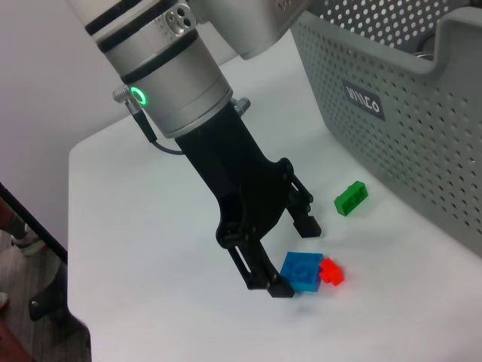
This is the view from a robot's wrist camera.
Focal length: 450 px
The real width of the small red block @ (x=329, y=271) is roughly 2.2 cm.
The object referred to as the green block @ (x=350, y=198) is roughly 3.4 cm long.
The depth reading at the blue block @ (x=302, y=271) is 36.8 cm.
